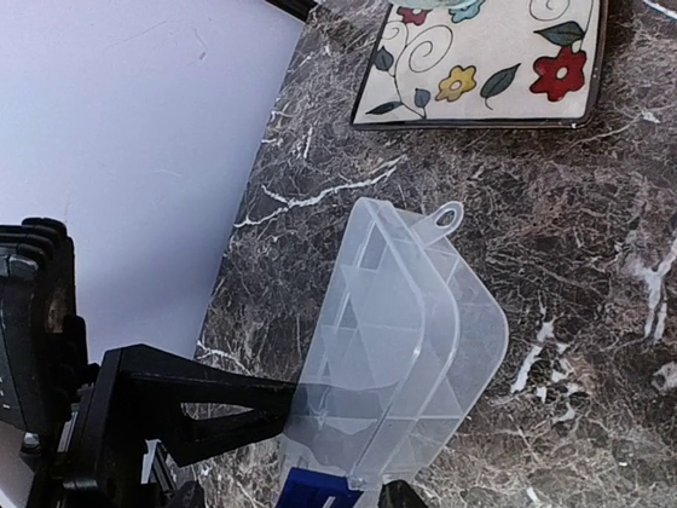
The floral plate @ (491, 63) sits 26.6 centimetres from the gripper's fingertips.
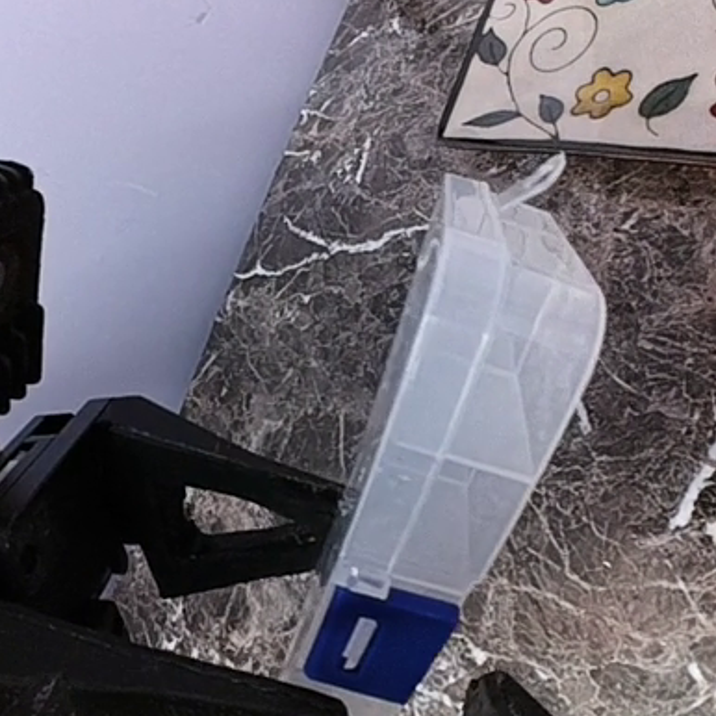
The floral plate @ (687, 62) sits 29.2 centimetres from the gripper's fingertips.
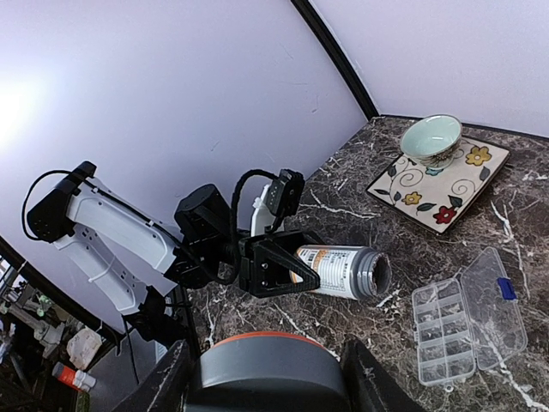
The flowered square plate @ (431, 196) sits 44.0 centimetres from the gripper's fingertips.
